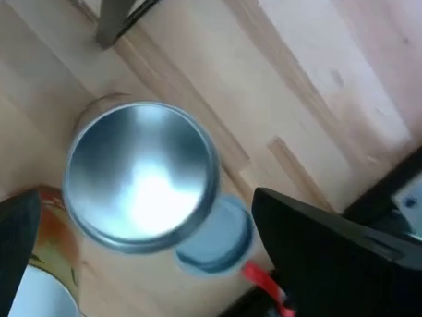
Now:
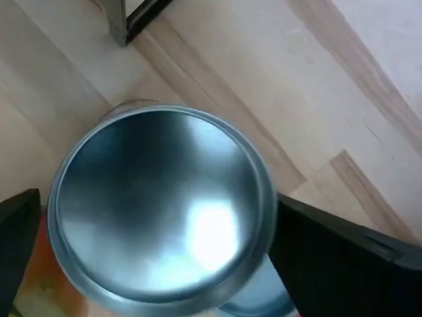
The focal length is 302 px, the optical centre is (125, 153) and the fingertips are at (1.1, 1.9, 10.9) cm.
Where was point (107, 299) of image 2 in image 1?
[109, 241]
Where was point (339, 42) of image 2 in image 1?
[274, 51]
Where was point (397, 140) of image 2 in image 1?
[317, 130]
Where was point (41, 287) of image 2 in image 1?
[49, 243]
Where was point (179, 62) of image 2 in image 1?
[150, 62]
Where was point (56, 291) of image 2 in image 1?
[59, 245]
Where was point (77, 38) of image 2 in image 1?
[65, 40]
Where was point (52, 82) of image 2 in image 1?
[43, 77]
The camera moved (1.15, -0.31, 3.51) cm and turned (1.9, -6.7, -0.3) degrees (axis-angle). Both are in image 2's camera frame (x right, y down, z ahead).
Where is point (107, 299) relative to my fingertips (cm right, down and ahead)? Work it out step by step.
Same point in image 1: (109, 241)
Lens distortion: small
Without the rotation = (109, 241) rotated by (-1.9, 6.7, 0.3) degrees = (144, 252)
Disparity in y = 252 - 299 = -47 px
Pixels from centre = 252 - 153 = 99 px
Depth = (focal length * move down - pixels from centre * move ahead) / disparity = (302 * (-0.31) - 99 * 3.51) / (-47) = (-93.62 - 347.49) / (-47) = -441.11 / (-47) = 9.4 cm
Right of the camera = (x - centre x) * depth / focal length = (107 - 125) * 9.4 / 302 = -0.6 cm
Down from the camera = (y - centre y) * depth / focal length = (299 - 153) * 9.4 / 302 = 4.5 cm
Offset = (right, down, depth) - fingertips = (-0.6, 4.5, 9.4) - (1.1, 1.9, 10.9) = (-1.7, 2.6, -1.5) cm
Would closing now pinch that exact spot? no
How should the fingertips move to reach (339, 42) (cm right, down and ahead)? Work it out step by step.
Same point in image 1: (274, 51)
Lens distortion: small, but the parallax is too slight for a reliable depth
Depth ≈ 16.9 cm
Right of the camera ≈ 12.1 cm
Down from the camera ≈ -6.3 cm
Offset = (right, down, depth) - fingertips = (12.1, -6.3, 16.9) - (1.1, 1.9, 10.9) = (11.0, -8.2, 6.0) cm
Would closing now pinch that exact spot? no
